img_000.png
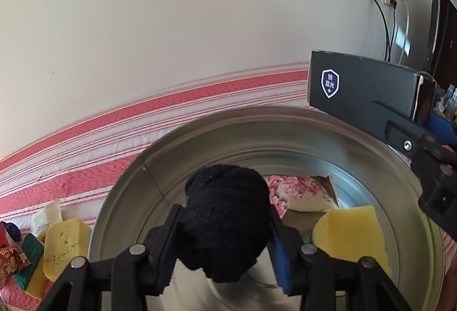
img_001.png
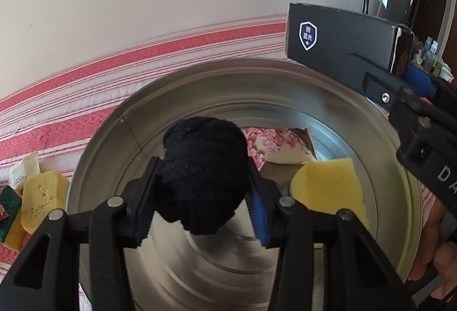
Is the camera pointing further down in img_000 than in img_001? No.
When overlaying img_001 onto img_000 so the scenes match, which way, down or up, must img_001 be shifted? Down.
